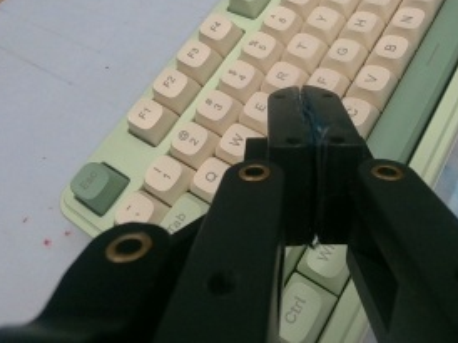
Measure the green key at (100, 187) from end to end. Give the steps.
Actual span ≈ 2.0 cm
Edge pixels: (78, 171), (114, 198)
Apparent span = sqrt((114 - 78)^2 + (198 - 171)^2) = 45 px
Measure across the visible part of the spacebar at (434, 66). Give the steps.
Actual span ≈ 1.7 cm
Edge pixels: (414, 56), (450, 74)
Apparent span = sqrt((450 - 414)^2 + (74 - 56)^2) = 40 px
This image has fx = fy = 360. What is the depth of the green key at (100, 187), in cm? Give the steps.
Depth = focal length * actual span / apparent span = 360 * 2.0 / 45 = 16.0 cm
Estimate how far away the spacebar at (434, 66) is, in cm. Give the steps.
Depth = focal length * actual span / apparent span = 360 * 1.7 / 40 = 15.3 cm
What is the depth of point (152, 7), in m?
0.27
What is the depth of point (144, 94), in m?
0.18
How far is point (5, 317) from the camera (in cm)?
17.5
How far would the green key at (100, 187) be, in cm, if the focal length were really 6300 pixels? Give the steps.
Depth = focal length * actual span / apparent span = 6300 * 2.0 / 45 = 280.0 cm
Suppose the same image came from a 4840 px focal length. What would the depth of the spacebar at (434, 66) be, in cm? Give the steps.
Depth = focal length * actual span / apparent span = 4840 * 1.7 / 40 = 205.7 cm
